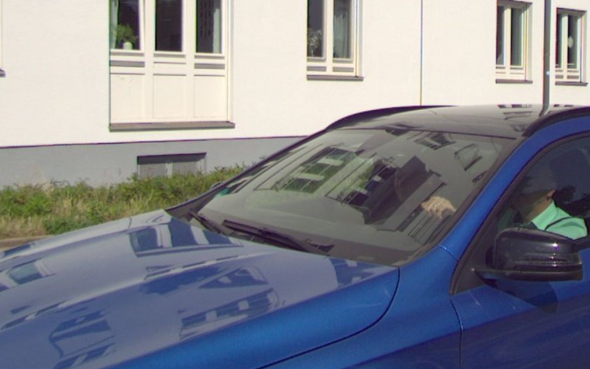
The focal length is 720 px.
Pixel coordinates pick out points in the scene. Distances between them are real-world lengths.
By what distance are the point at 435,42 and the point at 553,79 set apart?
11.3 ft

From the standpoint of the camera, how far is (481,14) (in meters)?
13.1

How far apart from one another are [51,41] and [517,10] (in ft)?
31.4

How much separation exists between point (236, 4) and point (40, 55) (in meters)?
2.83

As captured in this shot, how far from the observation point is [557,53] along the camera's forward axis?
14528 millimetres

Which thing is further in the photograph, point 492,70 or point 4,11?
point 492,70

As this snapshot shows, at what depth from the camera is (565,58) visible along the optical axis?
1501 cm

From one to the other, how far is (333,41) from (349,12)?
685mm

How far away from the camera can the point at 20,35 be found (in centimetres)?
880

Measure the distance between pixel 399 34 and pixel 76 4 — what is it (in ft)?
17.8

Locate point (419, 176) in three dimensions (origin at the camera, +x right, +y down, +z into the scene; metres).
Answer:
(0.60, -0.03, 3.42)

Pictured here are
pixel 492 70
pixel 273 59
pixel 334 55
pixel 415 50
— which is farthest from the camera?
pixel 492 70

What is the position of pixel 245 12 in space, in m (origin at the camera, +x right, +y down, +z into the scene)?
(-0.72, -2.40, 10.43)

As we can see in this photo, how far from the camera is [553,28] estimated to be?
47.2 feet

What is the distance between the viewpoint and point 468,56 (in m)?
13.1

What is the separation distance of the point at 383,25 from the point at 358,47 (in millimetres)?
577

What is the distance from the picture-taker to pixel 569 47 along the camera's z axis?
15.0m

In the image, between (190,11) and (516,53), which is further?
(516,53)

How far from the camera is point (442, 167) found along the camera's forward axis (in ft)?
11.2

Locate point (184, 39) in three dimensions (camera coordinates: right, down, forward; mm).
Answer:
(-1881, -2413, 12431)

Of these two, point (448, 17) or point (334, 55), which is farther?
point (448, 17)

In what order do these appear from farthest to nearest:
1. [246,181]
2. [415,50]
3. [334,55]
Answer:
[415,50] → [334,55] → [246,181]

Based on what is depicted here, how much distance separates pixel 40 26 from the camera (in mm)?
8938
